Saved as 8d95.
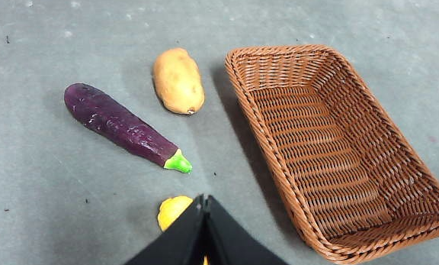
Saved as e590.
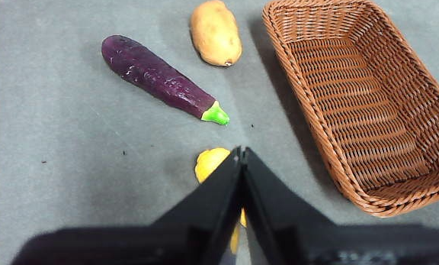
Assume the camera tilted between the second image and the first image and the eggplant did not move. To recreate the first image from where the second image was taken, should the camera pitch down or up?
up
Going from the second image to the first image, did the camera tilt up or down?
up
